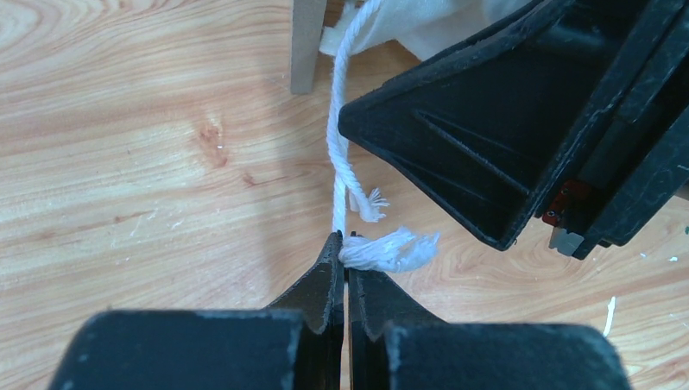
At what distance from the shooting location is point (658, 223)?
267 mm

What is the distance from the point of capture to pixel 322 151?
0.769ft

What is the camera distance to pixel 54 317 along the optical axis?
203mm

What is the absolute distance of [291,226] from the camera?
227 mm

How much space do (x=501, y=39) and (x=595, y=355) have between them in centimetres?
8.5

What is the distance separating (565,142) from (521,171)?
1.9 cm

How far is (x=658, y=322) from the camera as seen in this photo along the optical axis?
0.26m

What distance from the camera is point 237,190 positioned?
8.85 inches

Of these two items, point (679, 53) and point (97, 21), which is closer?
point (679, 53)

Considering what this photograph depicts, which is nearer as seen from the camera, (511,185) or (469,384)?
(469,384)

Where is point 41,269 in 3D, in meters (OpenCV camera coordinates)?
(-0.166, 0.041, 0.205)

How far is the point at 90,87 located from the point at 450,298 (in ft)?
0.83

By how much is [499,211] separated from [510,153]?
20 mm

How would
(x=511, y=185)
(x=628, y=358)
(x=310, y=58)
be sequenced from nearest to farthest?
1. (x=511, y=185)
2. (x=310, y=58)
3. (x=628, y=358)

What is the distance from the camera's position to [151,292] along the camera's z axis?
21.2 centimetres

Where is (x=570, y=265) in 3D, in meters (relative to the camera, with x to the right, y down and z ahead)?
(0.156, 0.049, 0.253)

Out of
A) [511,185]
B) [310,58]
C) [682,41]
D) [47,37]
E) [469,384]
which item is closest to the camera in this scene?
[469,384]

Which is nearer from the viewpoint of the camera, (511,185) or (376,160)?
(511,185)

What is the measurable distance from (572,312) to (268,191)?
0.22 m

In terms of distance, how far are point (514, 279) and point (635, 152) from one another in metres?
0.17

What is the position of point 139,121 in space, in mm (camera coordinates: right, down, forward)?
(-121, -43, 220)

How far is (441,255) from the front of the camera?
0.24 metres

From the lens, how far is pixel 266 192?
227mm
